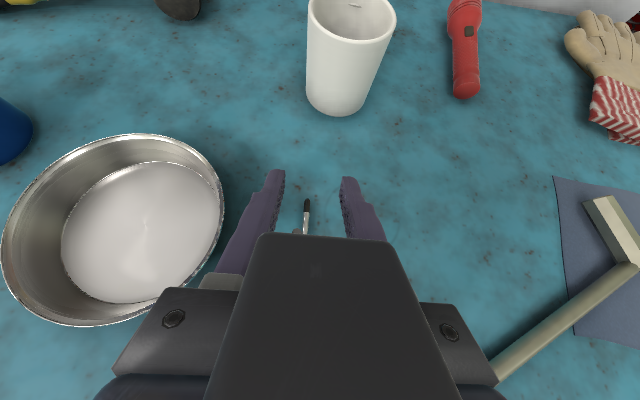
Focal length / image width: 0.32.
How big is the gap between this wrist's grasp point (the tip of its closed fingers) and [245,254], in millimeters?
92

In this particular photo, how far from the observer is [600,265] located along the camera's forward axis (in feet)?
0.805

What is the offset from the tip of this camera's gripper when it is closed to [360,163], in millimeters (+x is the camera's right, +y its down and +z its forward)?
(52, -29, 91)

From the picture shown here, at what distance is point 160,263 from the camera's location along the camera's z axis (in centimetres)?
19.1

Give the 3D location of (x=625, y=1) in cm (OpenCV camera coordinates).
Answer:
(52.9, -34.4, 39.2)

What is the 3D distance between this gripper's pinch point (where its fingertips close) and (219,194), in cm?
8.1

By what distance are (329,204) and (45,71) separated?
0.356 meters

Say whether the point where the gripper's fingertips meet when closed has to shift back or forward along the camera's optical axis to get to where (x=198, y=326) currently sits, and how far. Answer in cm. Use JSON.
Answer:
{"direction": "back", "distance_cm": 11.6}

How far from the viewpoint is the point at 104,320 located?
15.1 cm

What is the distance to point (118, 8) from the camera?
302 millimetres

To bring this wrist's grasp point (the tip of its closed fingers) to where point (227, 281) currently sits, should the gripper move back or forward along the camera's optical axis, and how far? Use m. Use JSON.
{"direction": "back", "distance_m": 0.096}

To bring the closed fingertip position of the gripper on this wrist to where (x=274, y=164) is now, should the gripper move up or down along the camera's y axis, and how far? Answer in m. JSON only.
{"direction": "up", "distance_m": 0.026}

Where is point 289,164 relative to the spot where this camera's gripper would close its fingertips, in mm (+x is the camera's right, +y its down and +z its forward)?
(-28, -27, 81)

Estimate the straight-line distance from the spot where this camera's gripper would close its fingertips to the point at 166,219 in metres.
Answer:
0.141

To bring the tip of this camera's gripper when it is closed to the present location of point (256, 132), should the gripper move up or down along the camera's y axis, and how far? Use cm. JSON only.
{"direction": "up", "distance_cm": 6.5}

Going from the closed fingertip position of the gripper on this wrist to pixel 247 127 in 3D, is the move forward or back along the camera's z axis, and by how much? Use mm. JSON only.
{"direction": "forward", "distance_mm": 92}

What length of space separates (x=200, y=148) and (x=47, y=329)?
19.1 centimetres

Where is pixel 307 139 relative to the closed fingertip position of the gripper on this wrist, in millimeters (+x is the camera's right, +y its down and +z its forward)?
(-9, -58, 94)

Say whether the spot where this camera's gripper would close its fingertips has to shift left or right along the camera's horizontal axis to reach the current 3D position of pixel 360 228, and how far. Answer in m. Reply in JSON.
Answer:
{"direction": "right", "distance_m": 0.025}

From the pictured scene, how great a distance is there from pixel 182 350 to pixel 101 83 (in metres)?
0.348
